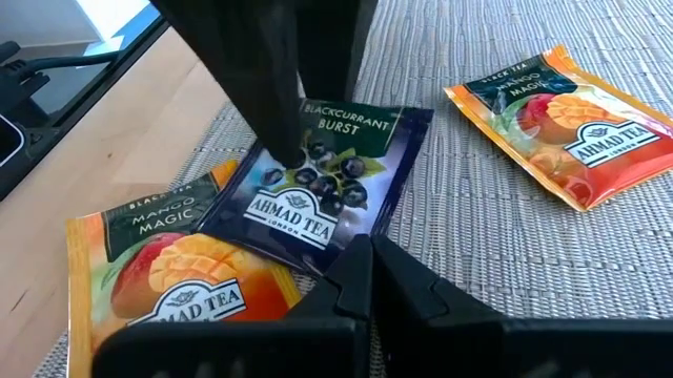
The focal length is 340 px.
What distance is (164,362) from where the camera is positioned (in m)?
0.035

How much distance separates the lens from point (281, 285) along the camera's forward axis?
0.114m

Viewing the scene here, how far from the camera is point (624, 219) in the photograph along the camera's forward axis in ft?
0.391

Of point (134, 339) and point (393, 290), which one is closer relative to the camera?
point (134, 339)

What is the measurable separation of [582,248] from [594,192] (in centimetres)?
2.1

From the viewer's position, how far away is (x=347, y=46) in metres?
0.128

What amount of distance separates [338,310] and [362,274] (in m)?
0.017

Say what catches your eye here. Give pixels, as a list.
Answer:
- orange mango sachet (158,278)
- dark blue blackcurrant tea sachet (321,180)

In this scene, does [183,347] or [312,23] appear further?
[312,23]

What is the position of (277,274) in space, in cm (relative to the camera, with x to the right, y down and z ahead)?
(-2.3, 2.9, 11.6)

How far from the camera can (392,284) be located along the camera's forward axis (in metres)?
0.076

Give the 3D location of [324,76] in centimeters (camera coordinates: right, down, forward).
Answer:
(-0.8, -4.5, 13.5)

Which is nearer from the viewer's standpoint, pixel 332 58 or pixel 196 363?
pixel 196 363

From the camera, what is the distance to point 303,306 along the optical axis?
0.062m

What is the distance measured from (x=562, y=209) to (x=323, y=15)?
112 millimetres

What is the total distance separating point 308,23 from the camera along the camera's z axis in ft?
0.413

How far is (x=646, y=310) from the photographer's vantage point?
10.1 centimetres

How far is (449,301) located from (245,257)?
0.258ft
